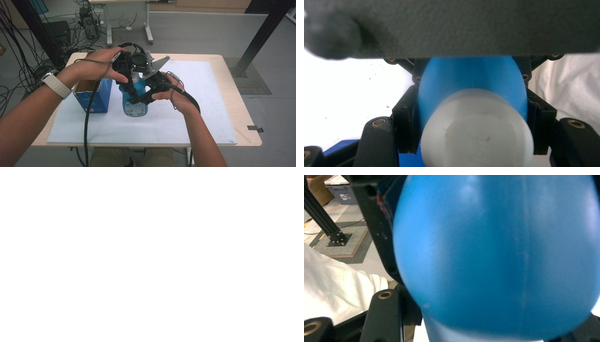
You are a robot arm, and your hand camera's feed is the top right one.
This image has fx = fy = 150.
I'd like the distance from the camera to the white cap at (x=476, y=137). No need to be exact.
5 cm from the camera.
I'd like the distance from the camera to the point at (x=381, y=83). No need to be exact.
34 cm from the camera.
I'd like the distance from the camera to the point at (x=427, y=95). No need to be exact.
8 cm from the camera.
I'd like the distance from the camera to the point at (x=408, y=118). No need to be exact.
7 cm from the camera.
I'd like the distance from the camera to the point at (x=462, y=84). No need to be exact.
7 cm from the camera.
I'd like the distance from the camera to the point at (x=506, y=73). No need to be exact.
8 cm from the camera.
